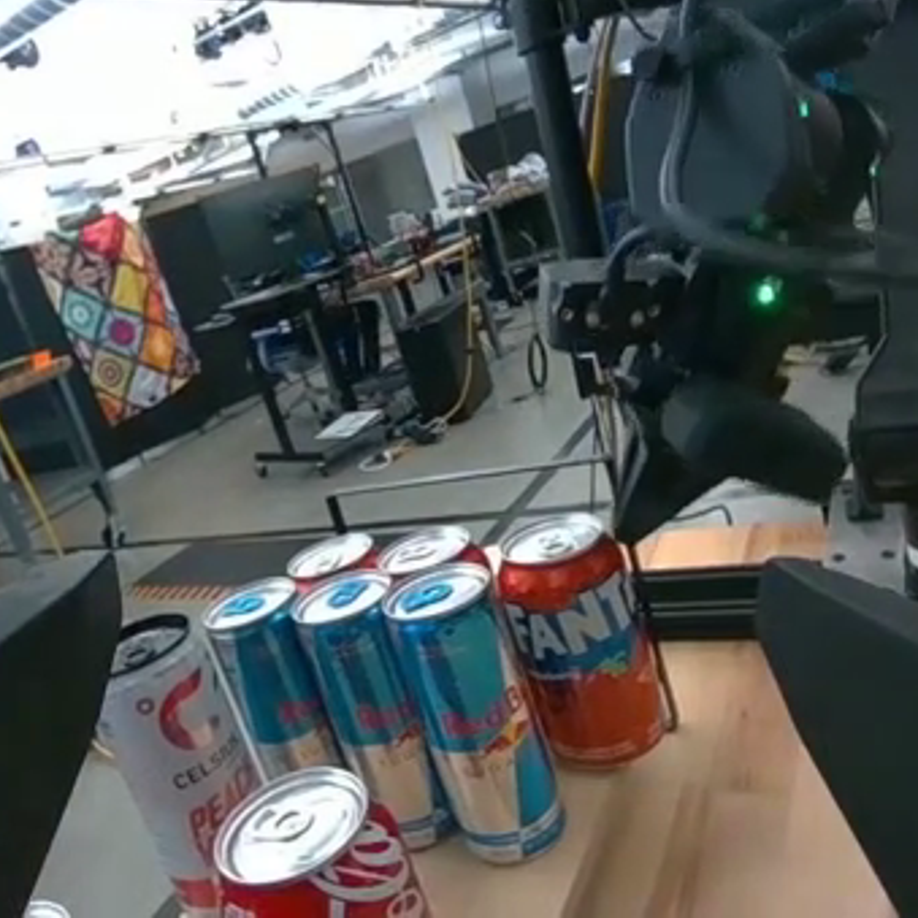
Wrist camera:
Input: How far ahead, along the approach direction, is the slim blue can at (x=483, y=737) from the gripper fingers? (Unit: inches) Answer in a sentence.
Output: Along where the gripper points, the separation between its tips and the slim blue can at (x=483, y=737) is 9.0 in.
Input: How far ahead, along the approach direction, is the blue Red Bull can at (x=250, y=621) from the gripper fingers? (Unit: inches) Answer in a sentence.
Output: Along where the gripper points, the separation between its tips and the blue Red Bull can at (x=250, y=621) is 11.3 in.
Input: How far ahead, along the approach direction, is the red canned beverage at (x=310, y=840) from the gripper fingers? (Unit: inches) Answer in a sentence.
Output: Along where the gripper points, the separation between its tips and the red canned beverage at (x=310, y=840) is 4.9 in.
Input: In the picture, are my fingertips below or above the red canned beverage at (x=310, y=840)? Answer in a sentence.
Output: The fingertips appear above the red canned beverage at (x=310, y=840) in the picture.
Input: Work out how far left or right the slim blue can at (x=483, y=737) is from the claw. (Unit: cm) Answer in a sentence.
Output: To be in line with the slim blue can at (x=483, y=737), the fingertips should slide 4.3 cm to the right.
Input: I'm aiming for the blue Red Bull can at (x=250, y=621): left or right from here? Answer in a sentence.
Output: Measured against the claw, the blue Red Bull can at (x=250, y=621) lies left.
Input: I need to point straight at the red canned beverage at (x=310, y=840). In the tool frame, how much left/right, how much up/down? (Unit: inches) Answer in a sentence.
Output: To line the gripper up with the red canned beverage at (x=310, y=840) in its own frame, it should move 1.1 in to the left and 6.4 in down.
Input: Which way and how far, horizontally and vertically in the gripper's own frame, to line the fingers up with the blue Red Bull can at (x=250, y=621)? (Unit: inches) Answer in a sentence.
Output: The sideways and vertical offset from the gripper's axis to the blue Red Bull can at (x=250, y=621) is 2.7 in to the left and 7.2 in down.
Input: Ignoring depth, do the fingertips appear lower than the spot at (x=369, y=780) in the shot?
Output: No.
